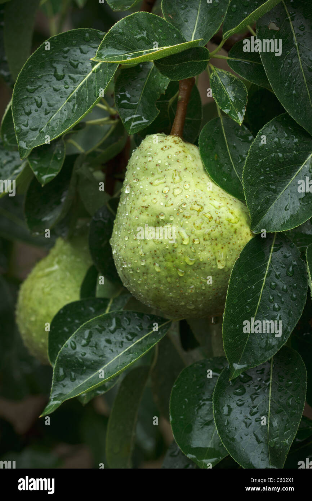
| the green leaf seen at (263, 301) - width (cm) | 3.5 |
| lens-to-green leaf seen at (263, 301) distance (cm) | 35.5 |
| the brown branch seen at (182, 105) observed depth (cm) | 37.9 |
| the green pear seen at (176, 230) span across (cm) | 6.8 |
